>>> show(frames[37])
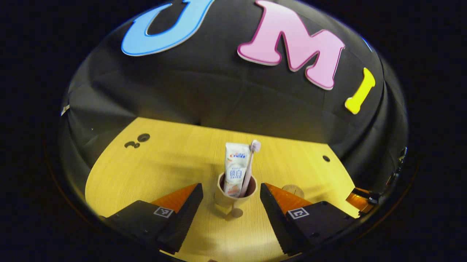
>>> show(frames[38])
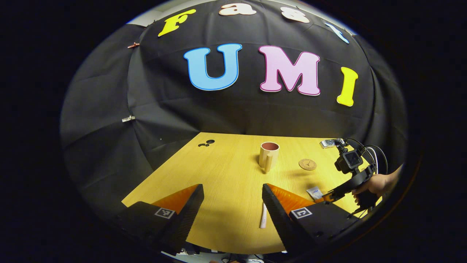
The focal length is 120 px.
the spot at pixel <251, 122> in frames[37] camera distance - 43.3cm
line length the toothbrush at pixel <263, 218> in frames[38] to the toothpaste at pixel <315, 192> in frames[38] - 20.8cm
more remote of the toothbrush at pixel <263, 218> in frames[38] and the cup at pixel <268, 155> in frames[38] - the cup
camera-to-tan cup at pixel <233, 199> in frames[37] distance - 16.8cm
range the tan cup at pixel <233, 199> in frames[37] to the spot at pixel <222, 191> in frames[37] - 2.4cm
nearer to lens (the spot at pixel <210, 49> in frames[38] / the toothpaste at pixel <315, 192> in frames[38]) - the toothpaste at pixel <315, 192> in frames[38]
